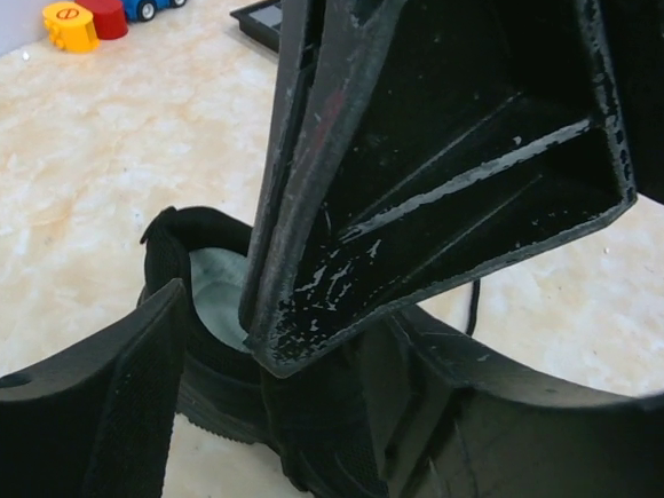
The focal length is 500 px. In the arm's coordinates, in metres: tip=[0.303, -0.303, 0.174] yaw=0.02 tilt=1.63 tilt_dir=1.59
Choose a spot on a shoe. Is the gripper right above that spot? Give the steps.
Shoe: at (300, 412)
Where the gripper would land: (277, 287)
Gap right in the image ≈ 0.009 m
Gap up in the image ≈ -0.009 m
Image right, in the arm's axes = (cos(yaw), sin(yaw)) = (cos(0.02), sin(0.02)) = (1.000, 0.020)
Image up, in the arm's axes = (-sin(yaw), cos(yaw)) = (-0.020, 1.000)
Move = gap right × image right + gap up × image up = 0.009 × (1.000, 0.020) + (-0.009) × (-0.020, 1.000) = (0.009, -0.009) m
New position = tip + move = (0.303, -0.303) + (0.009, -0.009) = (0.312, -0.312) m
Length of the move = √(0.009² + (-0.009)²) = 0.013 m
Lined up (within 0.02 m)? 0.013 < 0.02, so yes
